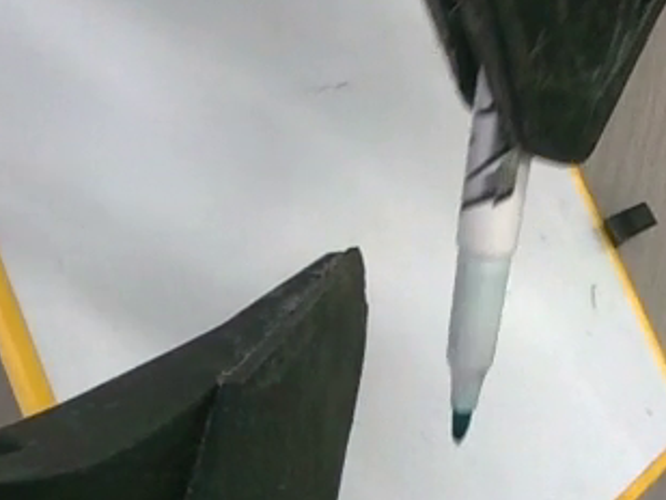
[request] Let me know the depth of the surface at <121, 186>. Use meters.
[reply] 0.272
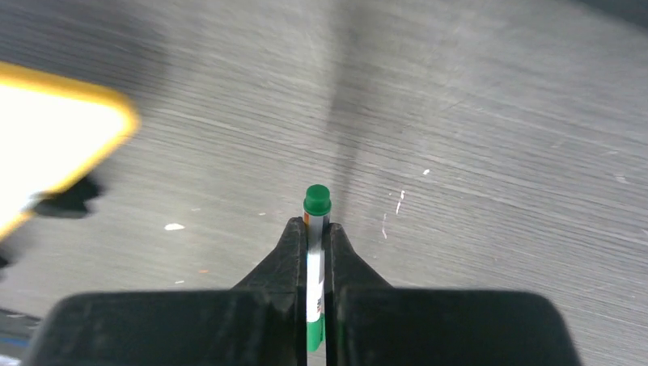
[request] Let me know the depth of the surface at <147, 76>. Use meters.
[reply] 0.178
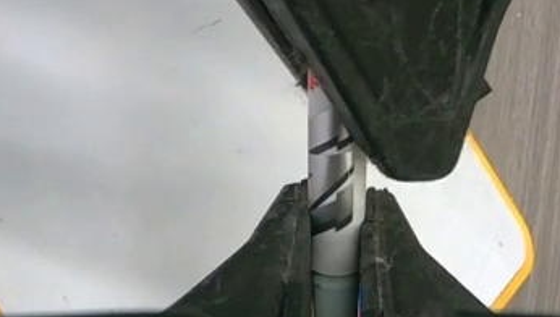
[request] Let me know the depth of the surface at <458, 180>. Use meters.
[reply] 0.383
